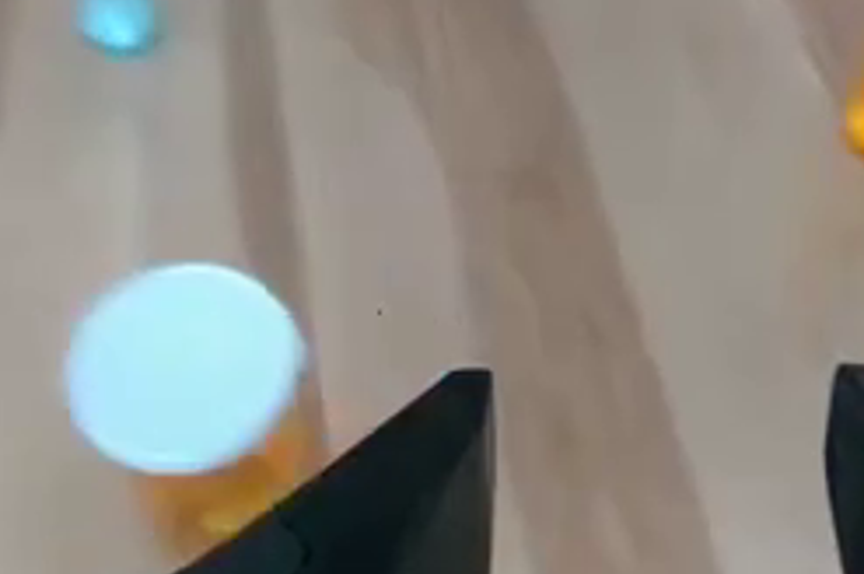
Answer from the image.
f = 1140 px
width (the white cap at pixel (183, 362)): 45 millimetres
